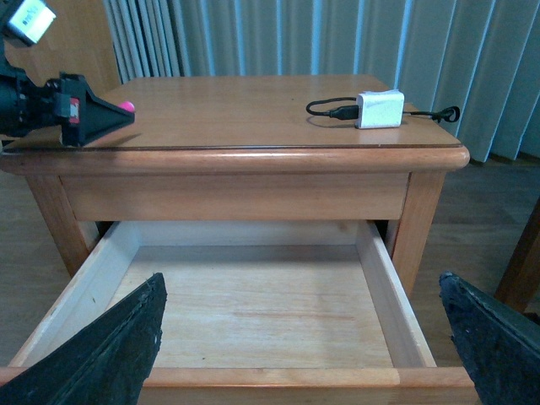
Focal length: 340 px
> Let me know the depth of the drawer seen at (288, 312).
40.7 centimetres.
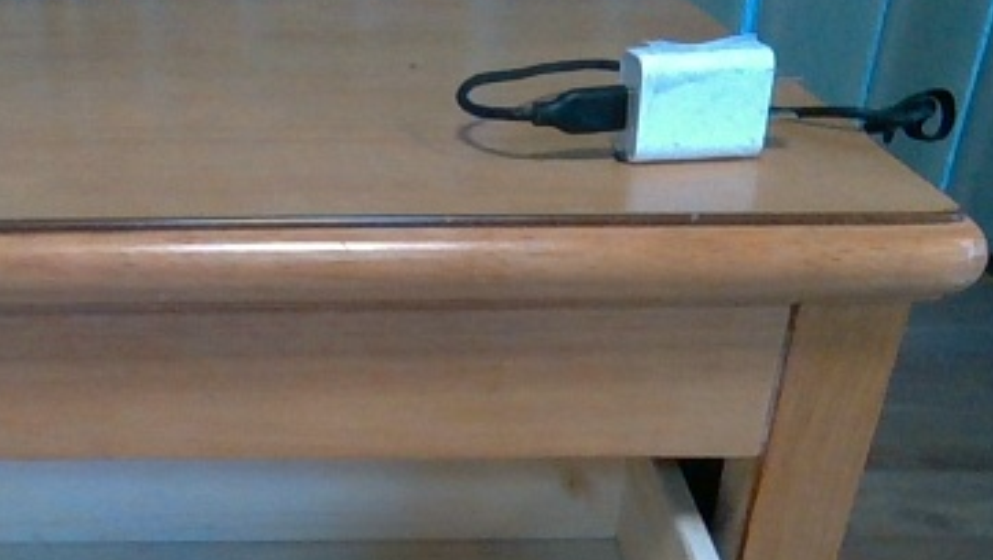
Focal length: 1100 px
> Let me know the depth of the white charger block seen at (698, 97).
35.9 centimetres.
